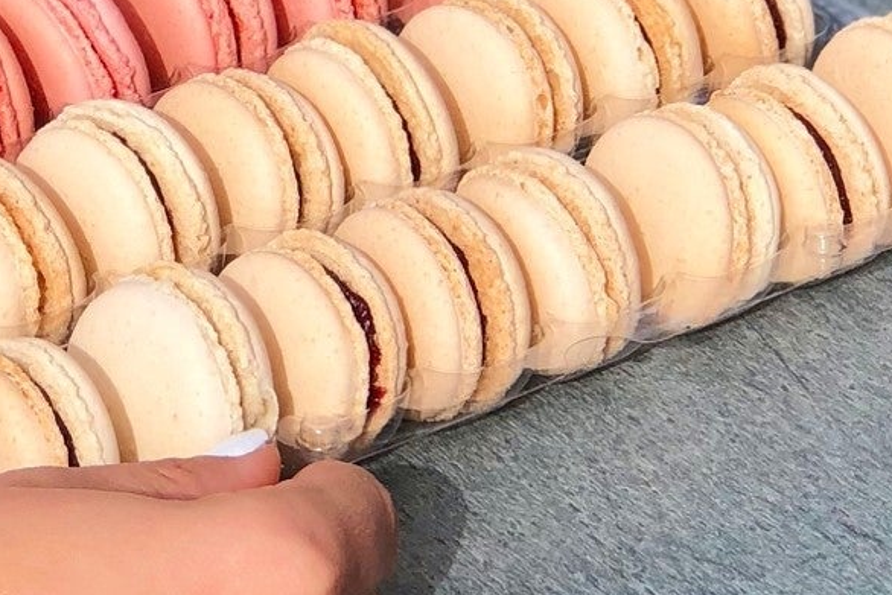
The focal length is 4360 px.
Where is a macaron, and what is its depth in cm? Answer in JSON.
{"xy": [324, 338], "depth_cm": 80.4}
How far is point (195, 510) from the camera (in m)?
0.751
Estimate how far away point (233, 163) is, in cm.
85.5
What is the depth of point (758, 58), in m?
0.907
